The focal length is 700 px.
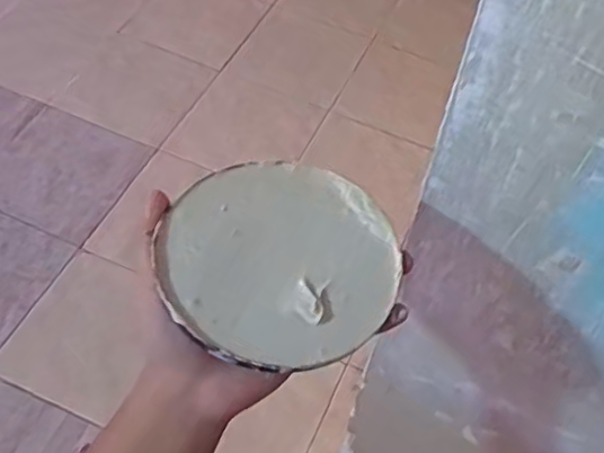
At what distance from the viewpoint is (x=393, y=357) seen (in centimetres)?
70.6

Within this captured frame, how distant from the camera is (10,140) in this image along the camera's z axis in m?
2.082

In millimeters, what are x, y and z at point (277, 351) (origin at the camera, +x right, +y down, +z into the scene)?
(-13, 69, 392)

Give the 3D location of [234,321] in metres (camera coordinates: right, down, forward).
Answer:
(-0.038, 0.055, 0.404)

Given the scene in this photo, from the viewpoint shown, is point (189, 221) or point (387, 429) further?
point (387, 429)

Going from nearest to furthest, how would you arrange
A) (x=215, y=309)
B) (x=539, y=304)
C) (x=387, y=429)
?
(x=215, y=309) → (x=539, y=304) → (x=387, y=429)

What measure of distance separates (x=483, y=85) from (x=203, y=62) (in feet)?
6.521

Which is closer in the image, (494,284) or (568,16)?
(568,16)

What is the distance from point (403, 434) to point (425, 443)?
4.9 cm

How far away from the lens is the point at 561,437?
2.255 feet

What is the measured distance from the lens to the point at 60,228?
6.321ft

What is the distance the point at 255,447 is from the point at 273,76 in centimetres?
120.2

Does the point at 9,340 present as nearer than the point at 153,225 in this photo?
No

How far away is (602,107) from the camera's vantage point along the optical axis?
391 mm

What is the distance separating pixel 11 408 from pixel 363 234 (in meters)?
1.441

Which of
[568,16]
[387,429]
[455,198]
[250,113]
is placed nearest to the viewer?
[568,16]

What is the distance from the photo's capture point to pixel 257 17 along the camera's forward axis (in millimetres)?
2408

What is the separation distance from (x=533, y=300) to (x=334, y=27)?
208.7 centimetres

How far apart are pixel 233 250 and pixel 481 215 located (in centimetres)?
18.3

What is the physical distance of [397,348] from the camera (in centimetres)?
69.4

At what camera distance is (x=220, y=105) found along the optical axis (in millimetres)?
2209

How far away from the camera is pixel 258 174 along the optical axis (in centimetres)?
47.2

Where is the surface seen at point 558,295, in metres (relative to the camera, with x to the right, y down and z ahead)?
(0.195, 0.053, 0.527)
